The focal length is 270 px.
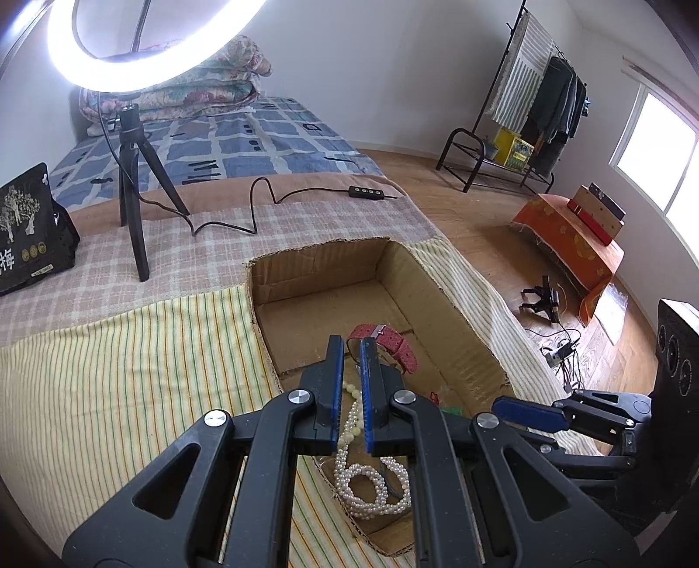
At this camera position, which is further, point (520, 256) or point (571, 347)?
point (520, 256)

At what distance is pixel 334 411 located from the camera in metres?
0.074

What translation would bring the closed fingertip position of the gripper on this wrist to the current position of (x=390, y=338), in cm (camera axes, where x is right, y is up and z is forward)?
(3.2, -1.4, 7.7)

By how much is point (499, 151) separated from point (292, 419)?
219.4 centimetres

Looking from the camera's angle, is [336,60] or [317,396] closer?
[317,396]

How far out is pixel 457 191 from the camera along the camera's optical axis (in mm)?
1588

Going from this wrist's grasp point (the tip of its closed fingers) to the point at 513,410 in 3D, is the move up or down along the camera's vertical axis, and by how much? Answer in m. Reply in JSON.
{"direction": "down", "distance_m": 0.055}

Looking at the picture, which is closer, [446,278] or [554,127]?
[446,278]

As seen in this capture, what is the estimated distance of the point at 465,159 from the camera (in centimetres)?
196.1

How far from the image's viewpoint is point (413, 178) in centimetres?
151.4

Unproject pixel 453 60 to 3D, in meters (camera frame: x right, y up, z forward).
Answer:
(0.723, 1.510, 1.331)

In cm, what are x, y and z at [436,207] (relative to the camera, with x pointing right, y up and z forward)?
(44.3, 35.3, 131.4)

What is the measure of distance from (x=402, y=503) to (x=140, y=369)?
0.245 m

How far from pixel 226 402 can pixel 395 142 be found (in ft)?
6.319

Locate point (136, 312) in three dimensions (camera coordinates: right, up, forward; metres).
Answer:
(-0.218, -0.037, 0.209)

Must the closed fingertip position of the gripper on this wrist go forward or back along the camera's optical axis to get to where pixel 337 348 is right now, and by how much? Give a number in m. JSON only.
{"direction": "back", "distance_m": 0.023}

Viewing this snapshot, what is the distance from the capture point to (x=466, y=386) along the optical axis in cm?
23.3

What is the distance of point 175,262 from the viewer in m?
0.275

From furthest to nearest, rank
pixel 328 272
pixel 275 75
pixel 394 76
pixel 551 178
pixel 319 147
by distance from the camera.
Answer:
pixel 551 178 > pixel 394 76 > pixel 275 75 > pixel 319 147 > pixel 328 272

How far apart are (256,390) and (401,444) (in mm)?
176

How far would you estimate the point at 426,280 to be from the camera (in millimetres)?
269

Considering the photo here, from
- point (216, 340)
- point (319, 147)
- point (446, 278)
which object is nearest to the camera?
point (216, 340)

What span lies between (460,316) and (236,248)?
269 millimetres

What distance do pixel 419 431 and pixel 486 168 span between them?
248.7 cm

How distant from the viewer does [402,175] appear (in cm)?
149.4

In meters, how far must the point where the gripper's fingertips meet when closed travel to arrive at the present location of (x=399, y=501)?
0.138

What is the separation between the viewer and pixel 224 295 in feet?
0.851
